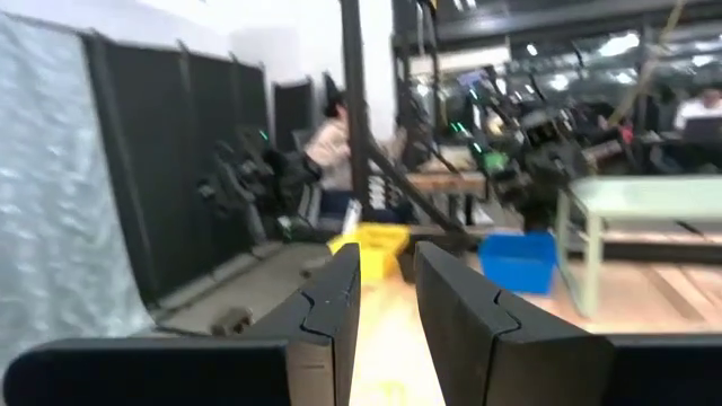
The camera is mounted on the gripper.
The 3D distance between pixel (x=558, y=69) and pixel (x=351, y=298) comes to 4.65 m.
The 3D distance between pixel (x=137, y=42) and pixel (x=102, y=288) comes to 1.62 m.
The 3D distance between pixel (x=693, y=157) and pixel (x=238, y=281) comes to 3.95 m.
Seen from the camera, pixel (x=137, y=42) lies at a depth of 2.46 m.
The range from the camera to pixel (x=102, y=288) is 2.14 m.
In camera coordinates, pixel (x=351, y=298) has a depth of 0.08 m.
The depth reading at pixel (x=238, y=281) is 2.88 m.
